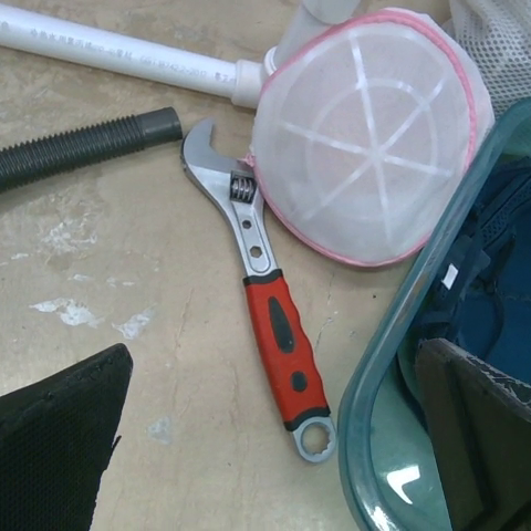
Sideways move to line up with the hose near (27,163), please. Use metres. Use a full sentence. The sideways correction needed to align the end effector with the hose near (27,163) is 0.162 meters to the left.
how far do I still have to push forward to be even with the hose near (27,163)
Use metres. Use a full sentence. The approach-axis offset between the TCP and the hose near (27,163) is 0.161 meters.
